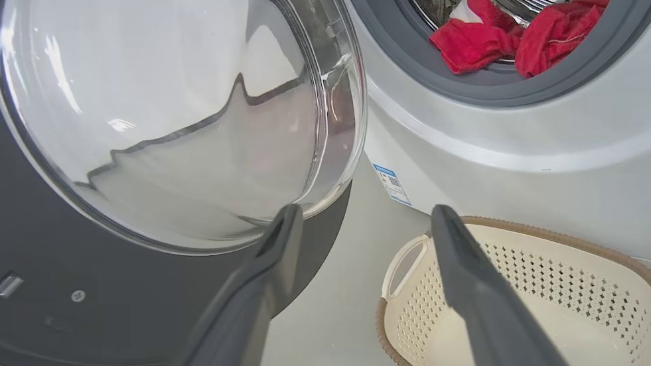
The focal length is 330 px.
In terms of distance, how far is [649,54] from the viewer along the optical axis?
193 millimetres

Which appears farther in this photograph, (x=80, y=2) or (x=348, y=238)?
(x=348, y=238)

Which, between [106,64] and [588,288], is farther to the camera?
[588,288]

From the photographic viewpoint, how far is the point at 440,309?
1.556ft

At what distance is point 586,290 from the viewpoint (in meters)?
0.356

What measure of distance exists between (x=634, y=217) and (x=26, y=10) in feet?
1.595

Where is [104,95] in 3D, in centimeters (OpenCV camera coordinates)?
(-13.7, -5.4, 20.8)

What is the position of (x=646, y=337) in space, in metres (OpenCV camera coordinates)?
(0.323, 0.158, 0.297)

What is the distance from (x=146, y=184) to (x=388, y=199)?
1.800 feet

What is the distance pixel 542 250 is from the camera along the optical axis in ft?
1.237

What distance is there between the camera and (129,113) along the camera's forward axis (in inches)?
8.38

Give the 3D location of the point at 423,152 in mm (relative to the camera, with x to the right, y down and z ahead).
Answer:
(143, -44, 464)

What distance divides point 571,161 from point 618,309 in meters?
0.183

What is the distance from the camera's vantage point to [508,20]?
367 millimetres

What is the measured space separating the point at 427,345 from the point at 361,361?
0.101 meters

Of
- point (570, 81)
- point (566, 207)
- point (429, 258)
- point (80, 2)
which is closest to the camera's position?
point (80, 2)

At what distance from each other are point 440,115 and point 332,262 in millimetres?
373

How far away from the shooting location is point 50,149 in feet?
0.664

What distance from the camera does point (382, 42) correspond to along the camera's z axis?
386 millimetres

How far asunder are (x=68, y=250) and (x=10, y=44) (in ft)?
0.408

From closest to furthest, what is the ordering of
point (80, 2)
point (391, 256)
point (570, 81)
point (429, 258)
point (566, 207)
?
point (80, 2) → point (570, 81) → point (566, 207) → point (429, 258) → point (391, 256)

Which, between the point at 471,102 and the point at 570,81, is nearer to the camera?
the point at 570,81

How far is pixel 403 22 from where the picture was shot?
38.4 centimetres
